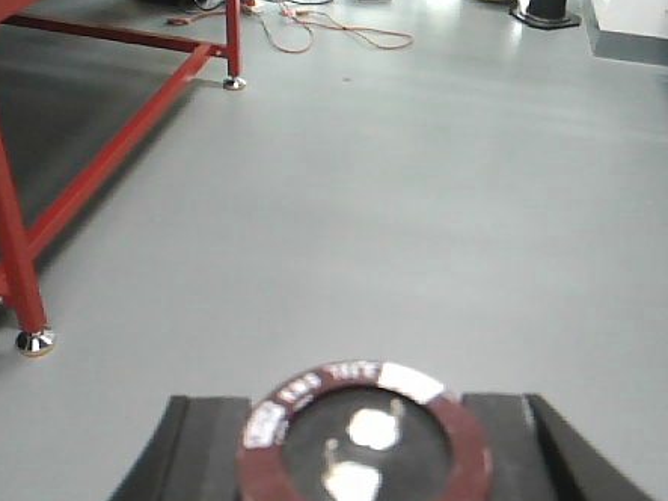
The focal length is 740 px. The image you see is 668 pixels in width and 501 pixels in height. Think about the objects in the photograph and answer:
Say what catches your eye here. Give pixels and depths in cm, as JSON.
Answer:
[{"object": "maroon-brown cylindrical capacitor", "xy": [364, 477], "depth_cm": 9.3}]

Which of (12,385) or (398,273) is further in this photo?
(398,273)

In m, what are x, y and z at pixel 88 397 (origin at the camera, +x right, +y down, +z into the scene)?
(-0.489, 0.294, 1.504)

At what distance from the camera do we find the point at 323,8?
363.9 centimetres

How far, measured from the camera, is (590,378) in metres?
1.64

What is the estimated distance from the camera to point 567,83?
3.00m

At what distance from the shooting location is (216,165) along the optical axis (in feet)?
7.41

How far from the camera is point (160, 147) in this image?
2.37 metres

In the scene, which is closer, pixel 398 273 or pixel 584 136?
pixel 398 273

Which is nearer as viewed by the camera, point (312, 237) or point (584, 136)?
point (312, 237)

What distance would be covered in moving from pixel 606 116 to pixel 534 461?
2880 millimetres

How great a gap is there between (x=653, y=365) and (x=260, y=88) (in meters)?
1.70

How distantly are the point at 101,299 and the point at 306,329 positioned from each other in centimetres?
48.1

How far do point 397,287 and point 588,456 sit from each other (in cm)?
176.1

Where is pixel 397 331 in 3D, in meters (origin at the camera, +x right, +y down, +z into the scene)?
(0.149, 0.190, 1.736)

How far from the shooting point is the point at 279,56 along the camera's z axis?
10.002 feet

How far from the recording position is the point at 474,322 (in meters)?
1.77

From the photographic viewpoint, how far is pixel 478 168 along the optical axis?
236.9 centimetres
